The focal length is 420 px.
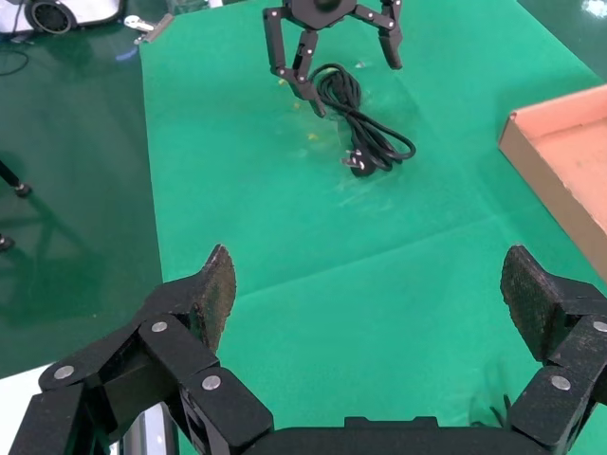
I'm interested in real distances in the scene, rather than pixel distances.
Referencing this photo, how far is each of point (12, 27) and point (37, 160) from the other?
811 millimetres

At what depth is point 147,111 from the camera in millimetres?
529

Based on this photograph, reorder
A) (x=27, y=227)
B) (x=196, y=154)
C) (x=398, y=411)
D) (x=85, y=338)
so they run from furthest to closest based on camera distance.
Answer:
(x=27, y=227)
(x=85, y=338)
(x=196, y=154)
(x=398, y=411)

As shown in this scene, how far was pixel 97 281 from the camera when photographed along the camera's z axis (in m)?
1.271

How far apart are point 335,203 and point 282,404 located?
0.201m

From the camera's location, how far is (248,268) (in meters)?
0.390

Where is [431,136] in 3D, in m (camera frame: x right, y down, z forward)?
(0.151, -0.107, 0.478)

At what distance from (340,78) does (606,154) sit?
12.95 inches

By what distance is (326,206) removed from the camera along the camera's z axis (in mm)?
426

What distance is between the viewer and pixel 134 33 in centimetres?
202.6

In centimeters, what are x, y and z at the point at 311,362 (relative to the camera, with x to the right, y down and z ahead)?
(0.7, 11.0, 33.5)

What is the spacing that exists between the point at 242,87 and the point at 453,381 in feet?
1.403

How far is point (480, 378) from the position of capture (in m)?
0.319

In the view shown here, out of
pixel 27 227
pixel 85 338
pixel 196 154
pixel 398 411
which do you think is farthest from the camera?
pixel 27 227

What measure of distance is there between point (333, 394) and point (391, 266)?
12.7cm

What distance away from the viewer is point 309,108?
1.687ft

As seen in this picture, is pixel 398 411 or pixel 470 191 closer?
pixel 398 411

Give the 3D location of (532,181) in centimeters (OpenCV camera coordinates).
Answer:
(24.4, -4.9, 42.0)

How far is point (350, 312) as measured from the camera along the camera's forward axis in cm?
35.9

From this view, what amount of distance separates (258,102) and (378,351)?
340 mm

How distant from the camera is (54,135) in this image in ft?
5.365

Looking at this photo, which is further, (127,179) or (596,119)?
(127,179)

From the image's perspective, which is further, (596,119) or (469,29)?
(469,29)
